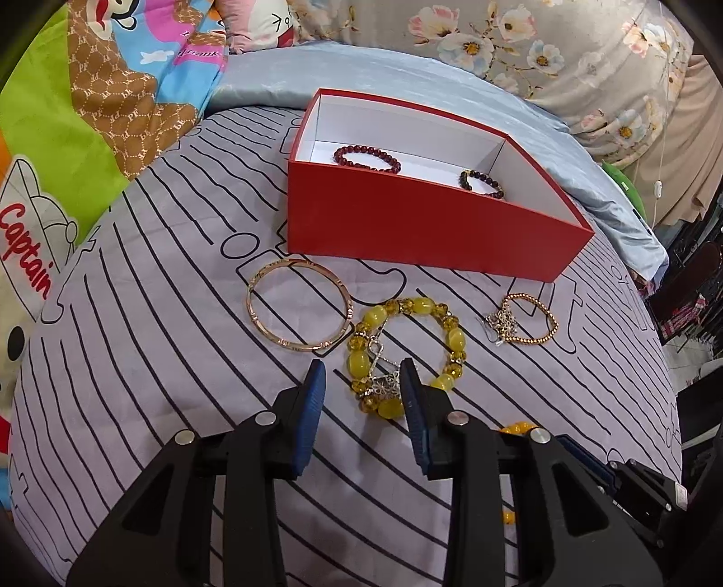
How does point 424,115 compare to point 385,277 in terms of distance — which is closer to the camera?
point 385,277

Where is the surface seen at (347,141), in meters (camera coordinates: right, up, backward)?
(-0.016, 0.170, -0.278)

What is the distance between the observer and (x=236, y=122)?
286 millimetres

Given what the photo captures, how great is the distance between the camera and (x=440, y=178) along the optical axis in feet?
0.895

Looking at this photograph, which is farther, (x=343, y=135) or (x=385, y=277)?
(x=343, y=135)

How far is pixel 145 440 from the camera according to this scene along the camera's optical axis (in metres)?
0.090

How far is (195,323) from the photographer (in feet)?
0.434

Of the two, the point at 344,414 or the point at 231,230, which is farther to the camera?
the point at 231,230

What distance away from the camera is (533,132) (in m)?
0.525

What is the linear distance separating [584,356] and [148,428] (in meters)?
0.300

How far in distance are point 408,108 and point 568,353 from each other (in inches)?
11.08

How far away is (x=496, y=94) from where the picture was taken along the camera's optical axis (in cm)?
73.9

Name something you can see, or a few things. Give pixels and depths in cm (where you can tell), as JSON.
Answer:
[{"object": "red box", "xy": [425, 226], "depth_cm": 15.8}, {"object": "thin gold bead bracelet", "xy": [529, 319]}, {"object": "silver charm", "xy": [387, 384], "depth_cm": 13.5}, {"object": "dark red bead bracelet", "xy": [367, 158]}, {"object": "cartoon blanket", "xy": [68, 136]}, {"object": "pale blue cover", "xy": [452, 86], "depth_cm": 60.5}]

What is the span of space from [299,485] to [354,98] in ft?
1.047

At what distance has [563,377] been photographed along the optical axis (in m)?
0.157

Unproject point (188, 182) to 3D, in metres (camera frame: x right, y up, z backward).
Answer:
(-0.152, 0.098, -0.196)

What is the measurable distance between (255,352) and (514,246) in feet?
0.580

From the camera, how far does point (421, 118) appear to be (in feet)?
0.843
